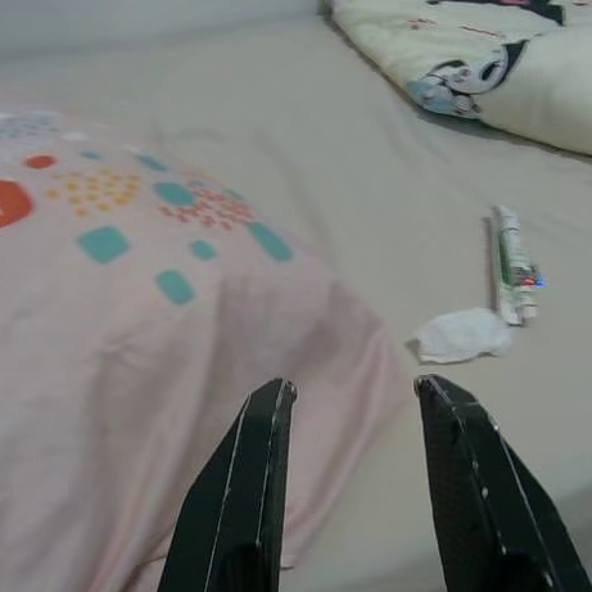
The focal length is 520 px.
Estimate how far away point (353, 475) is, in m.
0.383
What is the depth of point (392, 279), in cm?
50.4
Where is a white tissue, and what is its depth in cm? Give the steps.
Position in the image: (456, 337)
Endpoints: (419, 343), (509, 327)
Size in pixels = sqrt((509 - 419)^2 + (343 - 327)^2) = 91 px
Physical size: about 8.4 cm
Distance = focal length * physical size / size in pixels = 520 * 8.4 / 91 = 48.0 cm
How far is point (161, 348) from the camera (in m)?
0.295
